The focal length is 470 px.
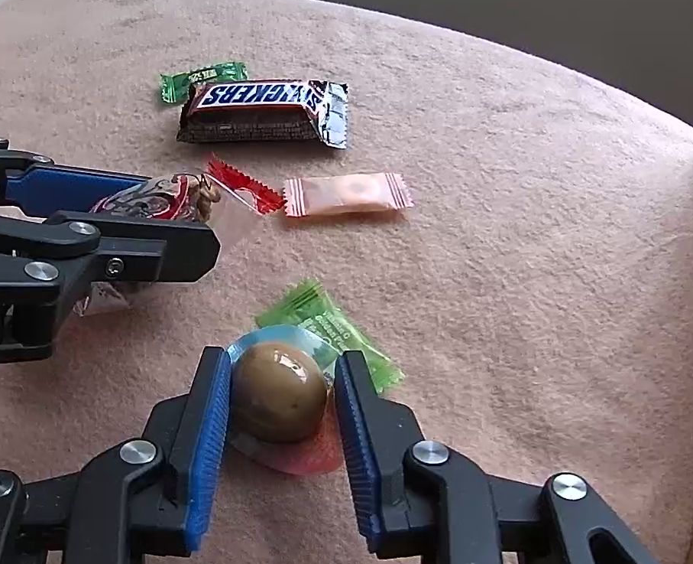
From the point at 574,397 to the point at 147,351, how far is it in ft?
0.46

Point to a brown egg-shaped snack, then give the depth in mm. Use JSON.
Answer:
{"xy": [280, 401], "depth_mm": 119}

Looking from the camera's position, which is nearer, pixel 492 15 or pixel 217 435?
pixel 217 435

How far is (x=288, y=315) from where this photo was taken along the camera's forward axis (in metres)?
0.15

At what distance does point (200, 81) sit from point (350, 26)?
0.362ft

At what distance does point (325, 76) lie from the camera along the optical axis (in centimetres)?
23.5

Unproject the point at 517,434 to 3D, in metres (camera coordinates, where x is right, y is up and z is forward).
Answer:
(0.054, -0.047, 0.134)

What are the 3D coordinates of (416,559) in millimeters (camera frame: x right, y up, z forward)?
(21, -75, 111)

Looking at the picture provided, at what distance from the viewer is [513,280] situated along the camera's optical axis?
167mm

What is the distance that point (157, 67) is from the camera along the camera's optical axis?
24.0 centimetres

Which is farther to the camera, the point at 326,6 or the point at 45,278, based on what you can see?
the point at 326,6

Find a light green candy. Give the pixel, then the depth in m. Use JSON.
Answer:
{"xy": [344, 330], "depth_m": 0.148}

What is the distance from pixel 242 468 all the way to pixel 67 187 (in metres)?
0.11

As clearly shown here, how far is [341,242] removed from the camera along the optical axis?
0.17 meters

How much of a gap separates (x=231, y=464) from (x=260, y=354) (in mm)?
34

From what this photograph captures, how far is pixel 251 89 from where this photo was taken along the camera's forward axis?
0.20 m

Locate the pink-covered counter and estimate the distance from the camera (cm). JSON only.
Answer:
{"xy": [504, 189], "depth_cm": 19.3}

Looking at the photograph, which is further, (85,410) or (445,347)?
(445,347)

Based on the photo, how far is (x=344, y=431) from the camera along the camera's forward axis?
0.10 m

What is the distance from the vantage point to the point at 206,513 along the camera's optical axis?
79mm
